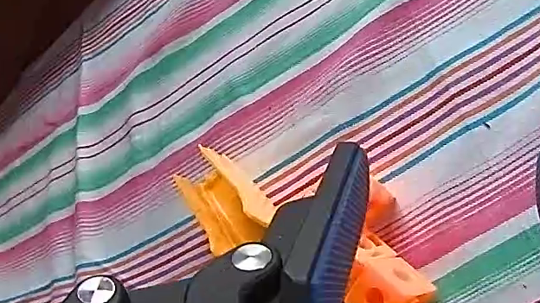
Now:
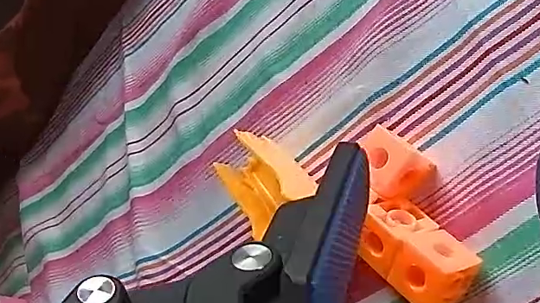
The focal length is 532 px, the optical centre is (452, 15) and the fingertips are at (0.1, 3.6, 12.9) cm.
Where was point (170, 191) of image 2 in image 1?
[119, 199]
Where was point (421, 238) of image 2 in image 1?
[381, 262]
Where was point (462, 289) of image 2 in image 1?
out of view
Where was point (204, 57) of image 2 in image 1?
[167, 72]
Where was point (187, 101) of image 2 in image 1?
[145, 113]
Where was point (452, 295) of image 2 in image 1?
out of view
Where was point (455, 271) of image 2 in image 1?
[413, 295]
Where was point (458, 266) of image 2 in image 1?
[415, 291]
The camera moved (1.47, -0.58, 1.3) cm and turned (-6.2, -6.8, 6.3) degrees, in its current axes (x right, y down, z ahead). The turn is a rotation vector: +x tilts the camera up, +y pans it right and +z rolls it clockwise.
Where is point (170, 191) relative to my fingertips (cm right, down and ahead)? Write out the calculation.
Match in image 1: (119, 199)
Lens distortion: too large to triangulate
Depth ≈ 25.5 cm
Right of the camera ≈ -15.6 cm
Down from the camera ≈ 9.8 cm
Offset = (right, down, depth) − fingertips = (-15.6, 9.8, 25.5) − (0.1, 3.6, 12.9) = (-15.7, 6.2, 12.6) cm
Between the fingers? no
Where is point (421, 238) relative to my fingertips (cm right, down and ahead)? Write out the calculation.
Match in image 1: (381, 262)
Lens distortion: large, but it has little effect on this depth
Corrected for the turn = (381, 262) rotated by (6.2, 6.8, -6.3) degrees = (469, 197)
Disparity in x = 469 − 421 = 48 px
Pixels from centre = 469 − 452 = 17 px
Depth = (focal length × move right − pixels from centre × move ahead) / disparity = (532 × 1.47 − 17 × 1.3) / 48 = (782.04 − 22.1) / 48 = 759.94 / 48 = 15.8 cm
Right of the camera ≈ -1.0 cm
Down from the camera ≈ 7.1 cm
Offset = (right, down, depth) − fingertips = (-1.0, 7.1, 15.8) − (0.1, 3.6, 12.9) = (-1.1, 3.5, 2.9) cm
Between the fingers? no
